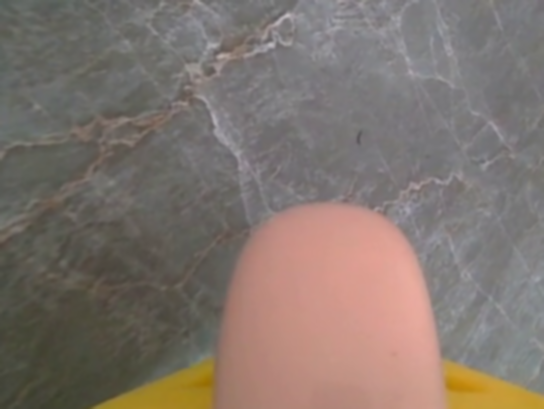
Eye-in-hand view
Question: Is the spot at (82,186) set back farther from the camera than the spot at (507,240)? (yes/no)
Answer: no

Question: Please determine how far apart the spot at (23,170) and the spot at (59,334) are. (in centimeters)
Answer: 2.6

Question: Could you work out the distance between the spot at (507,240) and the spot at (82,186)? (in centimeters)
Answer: 11.6

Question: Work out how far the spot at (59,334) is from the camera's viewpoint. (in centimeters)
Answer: 9.6

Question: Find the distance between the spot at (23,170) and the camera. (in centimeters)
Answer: 9.3

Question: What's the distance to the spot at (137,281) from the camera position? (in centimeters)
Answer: 10.3

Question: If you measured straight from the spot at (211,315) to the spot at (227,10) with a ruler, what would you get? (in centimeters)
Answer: 5.7

